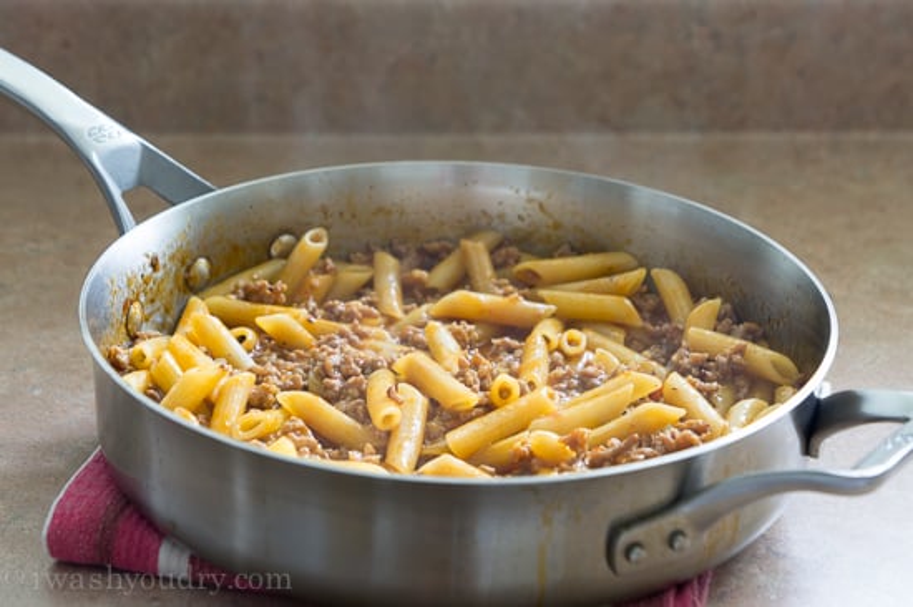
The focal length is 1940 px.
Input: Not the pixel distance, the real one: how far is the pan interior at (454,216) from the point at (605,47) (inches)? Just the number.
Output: 7.8
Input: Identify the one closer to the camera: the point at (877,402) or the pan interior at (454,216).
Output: point at (877,402)
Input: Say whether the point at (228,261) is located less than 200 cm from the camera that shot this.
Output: yes
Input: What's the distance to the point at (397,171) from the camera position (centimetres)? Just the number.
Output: 75.6
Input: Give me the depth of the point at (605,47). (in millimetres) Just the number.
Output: 925
